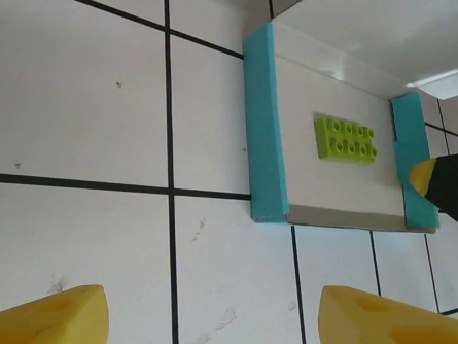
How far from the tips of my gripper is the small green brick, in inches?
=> The gap is 10.3 inches.
